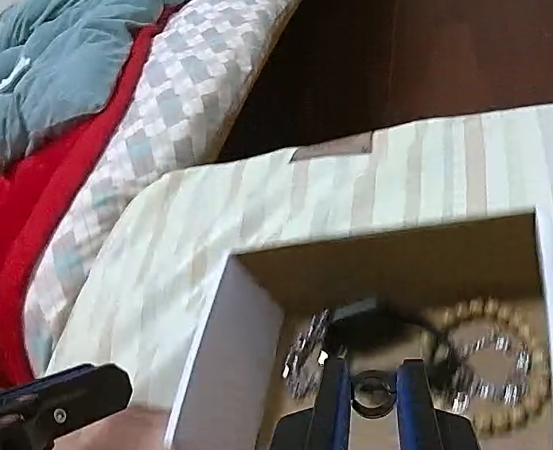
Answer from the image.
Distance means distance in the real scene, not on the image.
Distance of the spot at pixel column 33, row 16 relative to the spot at pixel column 348, row 259?
It comes to 111.5 cm.
How distant is the spot at pixel column 47, row 416 from the spot at pixel column 132, row 37?
Close to 77.2 cm.
Of the spot at pixel column 348, row 259 and the spot at pixel column 33, row 16, which has the smaller depth?
Going with the spot at pixel column 348, row 259.
Camera-wise, the spot at pixel column 47, row 416 or the spot at pixel column 284, row 332, which is closer?
The spot at pixel column 47, row 416 is closest.
Report the point-to-point distance between the spot at pixel column 538, row 82 and the spot at pixel column 284, row 332.
About 101.9 cm.
The spot at pixel column 548, row 38 nearer to the lens than the spot at pixel column 132, row 37? (Y/N)
N
How far into the scene is the spot at pixel column 538, row 82, counting from the camera?
That's 101.7 cm.
